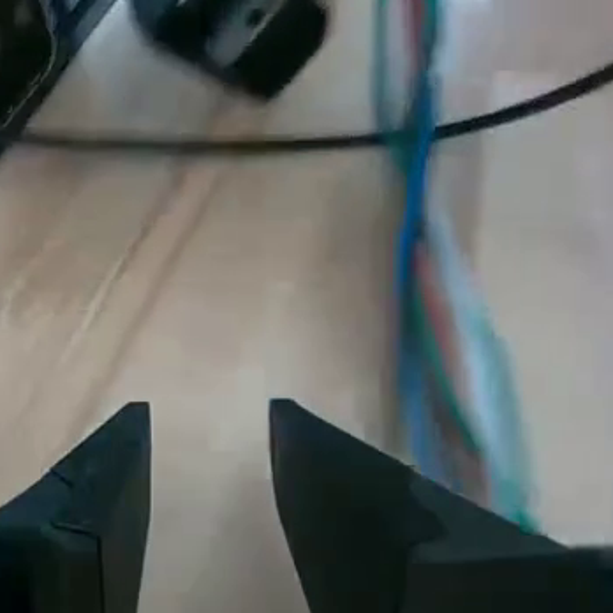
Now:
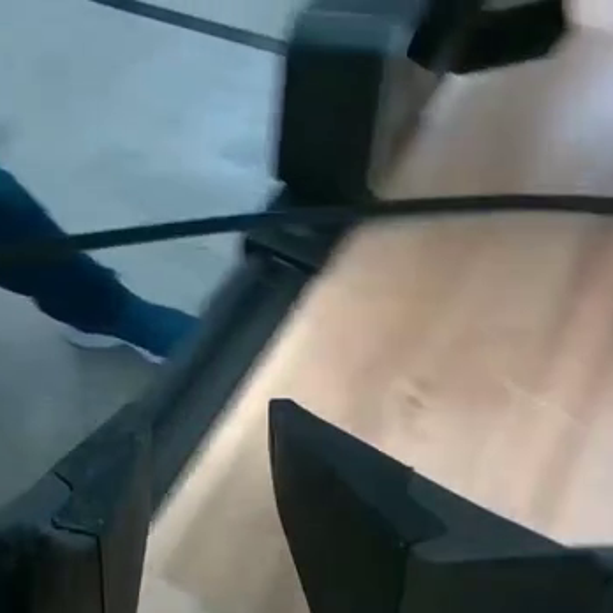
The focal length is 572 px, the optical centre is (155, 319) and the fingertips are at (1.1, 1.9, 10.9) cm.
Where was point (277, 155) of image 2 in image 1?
out of view
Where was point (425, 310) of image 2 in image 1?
[44, 223]
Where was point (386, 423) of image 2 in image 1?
out of view
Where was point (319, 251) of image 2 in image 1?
out of view
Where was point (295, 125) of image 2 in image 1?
out of view
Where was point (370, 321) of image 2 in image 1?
out of view
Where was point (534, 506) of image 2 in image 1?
[104, 371]
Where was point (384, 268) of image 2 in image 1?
[14, 193]
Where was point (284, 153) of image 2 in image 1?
out of view
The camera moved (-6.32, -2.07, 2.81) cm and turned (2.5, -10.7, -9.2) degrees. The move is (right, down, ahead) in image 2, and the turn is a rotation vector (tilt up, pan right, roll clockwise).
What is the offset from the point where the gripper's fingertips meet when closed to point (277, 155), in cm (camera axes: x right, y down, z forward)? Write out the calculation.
In image 1: out of view, so can't triangulate
Depth ≈ 14.9 cm
Right of the camera = (x - centre x) × depth / focal length = (277 - 155) × 14.9 / 572 = 3.2 cm
Down from the camera = (y - centre y) × depth / focal length = (155 - 319) × 14.9 / 572 = -4.3 cm
Offset = (right, down, depth) - fingertips = (3.2, -4.3, 14.9) - (1.1, 1.9, 10.9) = (2.1, -6.2, 4.0) cm
Between the fingers? no
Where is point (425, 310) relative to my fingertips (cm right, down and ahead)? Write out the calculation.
In image 1: (44, 223)
Lens distortion: small
Corrected for the turn = (44, 223) rotated by (-2.5, 10.7, 9.2) degrees = (166, 242)
Shift in x = 166 - 425 = -259 px
Pixels from centre = 166 - 155 = 11 px
Depth = (focal length × move right - pixels from centre × move ahead) / shift = (572 × (-6.32) - 11 × 2.81) / (-259) = (-3615.04 - 30.91) / (-259) = -3645.95 / (-259) = 14.1 cm
Right of the camera = (x - centre x) × depth / focal length = (425 - 155) × 14.1 / 572 = 6.7 cm
Down from the camera = (y - centre y) × depth / focal length = (310 - 319) × 14.1 / 572 = -0.2 cm
Offset = (right, down, depth) - fingertips = (6.7, -0.2, 14.1) - (1.1, 1.9, 10.9) = (5.6, -2.1, 3.2) cm
Between the fingers? no
